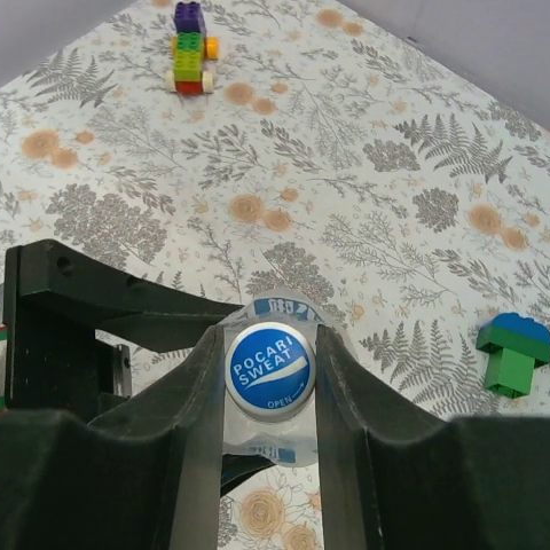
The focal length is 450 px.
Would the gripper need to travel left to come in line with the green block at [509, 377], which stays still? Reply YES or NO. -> NO
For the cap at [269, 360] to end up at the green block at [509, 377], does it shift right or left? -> right
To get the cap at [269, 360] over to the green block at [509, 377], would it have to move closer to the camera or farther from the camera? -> farther
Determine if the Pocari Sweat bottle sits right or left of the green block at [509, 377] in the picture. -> left
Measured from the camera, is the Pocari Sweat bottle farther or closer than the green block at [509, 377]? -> closer
